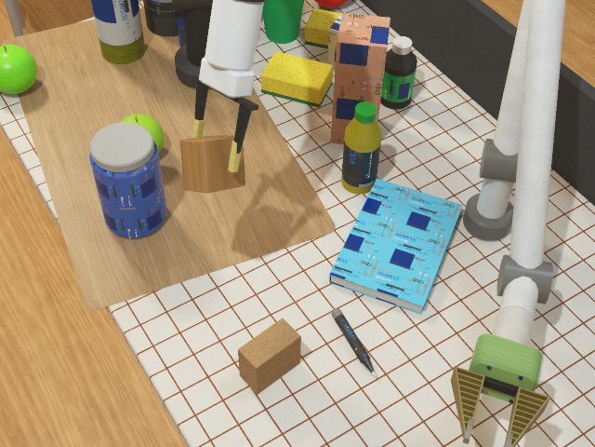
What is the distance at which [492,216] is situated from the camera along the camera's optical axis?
1163 millimetres

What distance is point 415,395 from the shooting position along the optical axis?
1026mm

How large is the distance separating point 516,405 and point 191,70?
775 mm

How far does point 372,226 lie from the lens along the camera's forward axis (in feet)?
3.86

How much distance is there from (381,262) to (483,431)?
264 mm

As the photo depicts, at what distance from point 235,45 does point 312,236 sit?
1.240 ft

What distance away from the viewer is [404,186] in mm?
1252

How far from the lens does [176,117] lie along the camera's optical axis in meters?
1.34

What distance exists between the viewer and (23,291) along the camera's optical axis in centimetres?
221.8

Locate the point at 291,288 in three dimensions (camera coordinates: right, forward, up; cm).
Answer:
(-0.8, 112.8, -8.8)

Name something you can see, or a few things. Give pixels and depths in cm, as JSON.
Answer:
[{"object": "box", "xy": [270, 356], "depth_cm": 98.5}, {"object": "block", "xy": [210, 164], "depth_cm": 93.7}]

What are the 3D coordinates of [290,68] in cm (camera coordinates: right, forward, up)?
(-1.1, 136.6, 25.4)

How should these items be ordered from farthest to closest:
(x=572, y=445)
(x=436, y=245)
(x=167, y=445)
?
1. (x=167, y=445)
2. (x=436, y=245)
3. (x=572, y=445)

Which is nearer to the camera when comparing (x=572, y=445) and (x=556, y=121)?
(x=572, y=445)

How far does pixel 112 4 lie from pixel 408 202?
572mm

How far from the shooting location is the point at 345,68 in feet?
3.92

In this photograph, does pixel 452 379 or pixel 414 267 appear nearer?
pixel 452 379

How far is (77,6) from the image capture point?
9.969 ft
